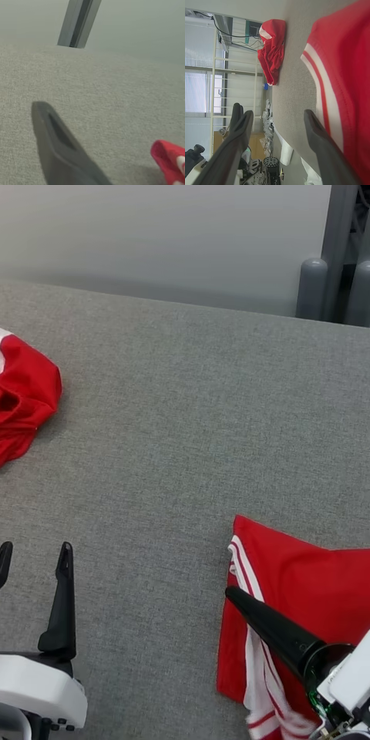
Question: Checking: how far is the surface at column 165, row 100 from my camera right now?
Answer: 14.6 inches

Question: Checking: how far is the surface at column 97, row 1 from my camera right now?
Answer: 28.0 inches

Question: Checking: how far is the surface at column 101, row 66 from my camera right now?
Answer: 16.4 inches

